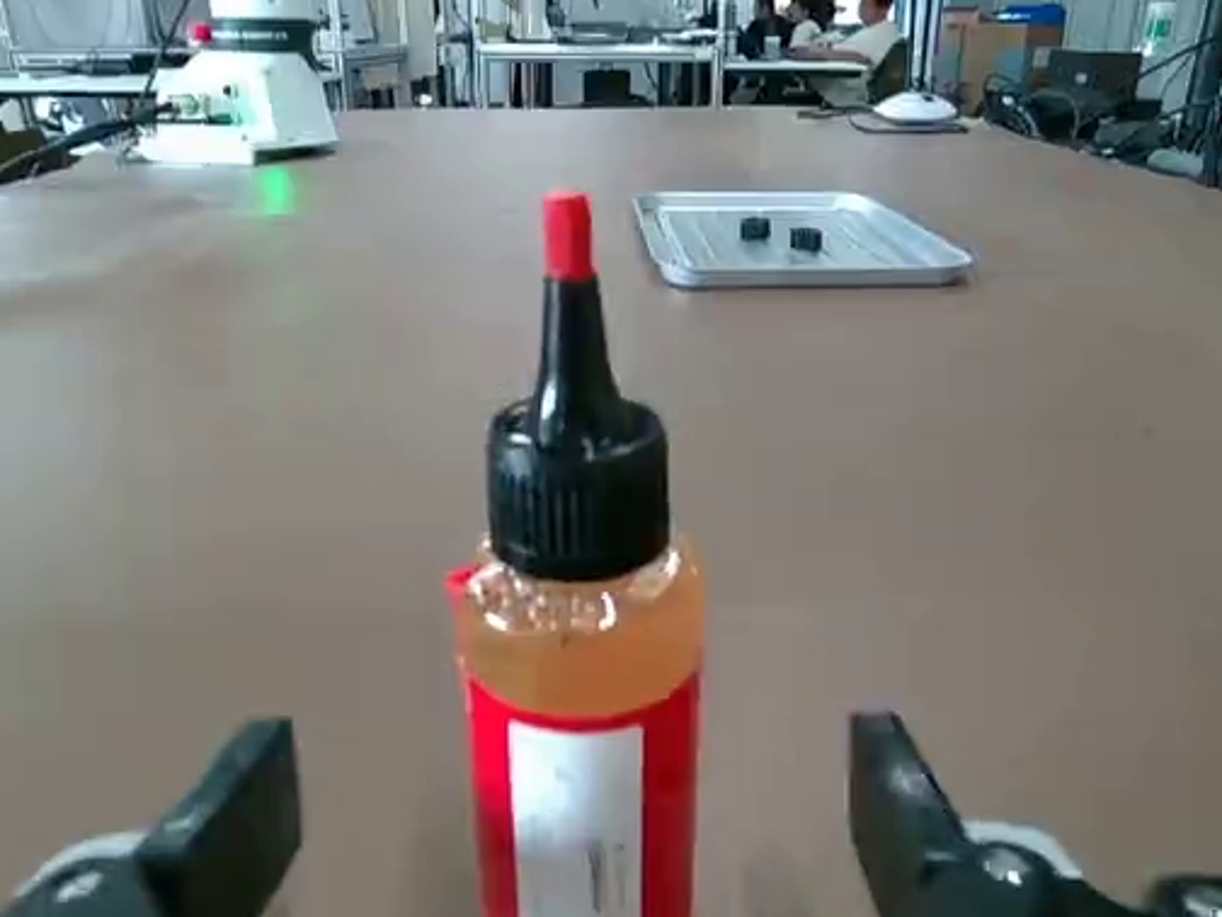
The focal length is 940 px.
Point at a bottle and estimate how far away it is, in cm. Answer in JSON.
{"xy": [578, 605], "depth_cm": 11.3}
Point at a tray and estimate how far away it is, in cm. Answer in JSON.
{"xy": [876, 246], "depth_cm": 65.3}
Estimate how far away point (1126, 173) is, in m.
1.01
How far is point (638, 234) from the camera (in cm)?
70.2
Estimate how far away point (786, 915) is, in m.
0.17
